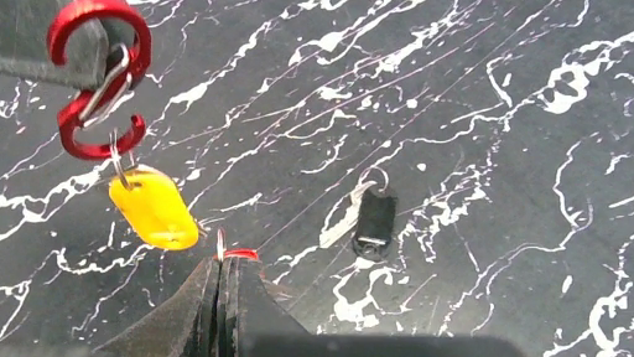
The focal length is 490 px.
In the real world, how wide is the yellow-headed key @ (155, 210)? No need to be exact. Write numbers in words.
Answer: two centimetres
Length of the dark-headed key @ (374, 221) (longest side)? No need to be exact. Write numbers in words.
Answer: four centimetres
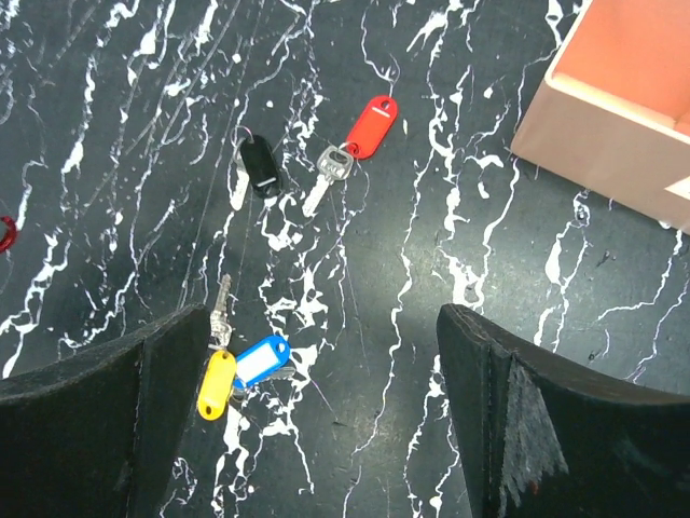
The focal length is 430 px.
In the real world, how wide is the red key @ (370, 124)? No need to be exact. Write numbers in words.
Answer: two centimetres
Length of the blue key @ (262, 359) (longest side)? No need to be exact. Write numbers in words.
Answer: four centimetres
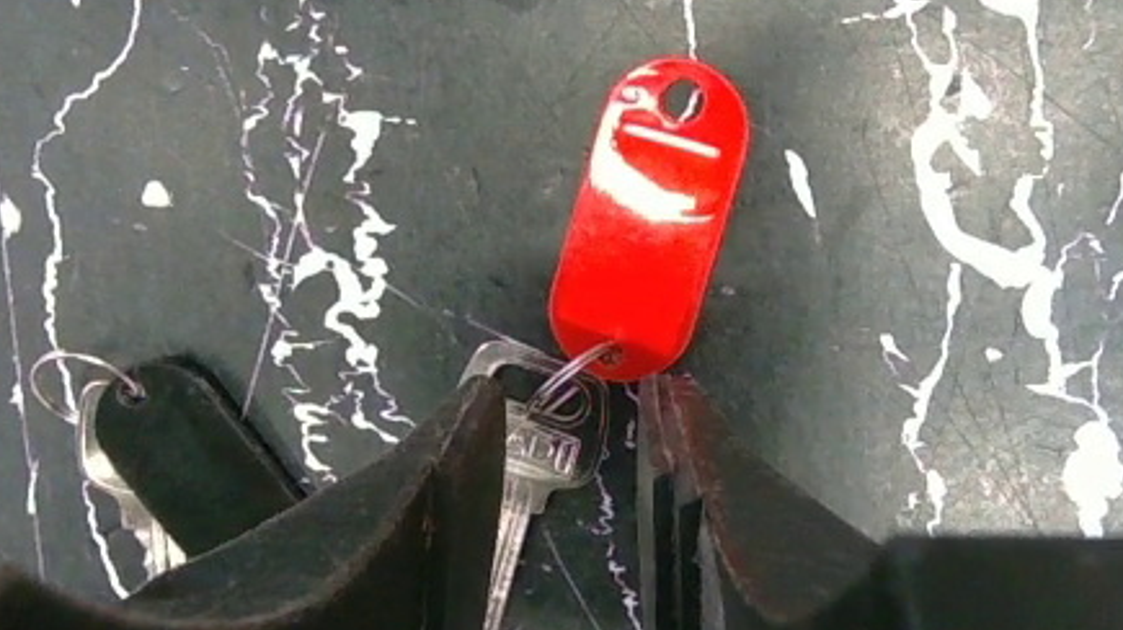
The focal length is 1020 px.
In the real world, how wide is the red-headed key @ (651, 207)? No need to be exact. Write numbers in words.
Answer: two centimetres
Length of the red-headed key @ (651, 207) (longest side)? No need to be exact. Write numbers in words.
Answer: five centimetres
